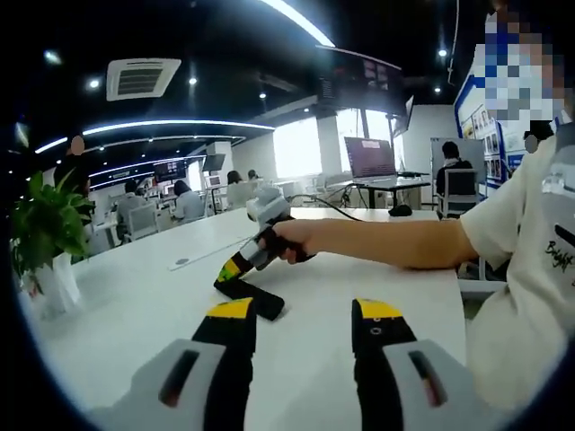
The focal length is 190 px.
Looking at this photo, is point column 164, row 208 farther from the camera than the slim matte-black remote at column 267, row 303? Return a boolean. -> True
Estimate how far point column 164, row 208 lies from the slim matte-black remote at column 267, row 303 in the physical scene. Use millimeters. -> 3226 millimeters.
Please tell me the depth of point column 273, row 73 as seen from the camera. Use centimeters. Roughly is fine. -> 270 centimeters.
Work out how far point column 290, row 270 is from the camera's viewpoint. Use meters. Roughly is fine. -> 0.36 meters.
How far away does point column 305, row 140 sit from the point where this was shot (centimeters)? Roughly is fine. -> 507 centimeters.
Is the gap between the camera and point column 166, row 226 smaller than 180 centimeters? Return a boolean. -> False
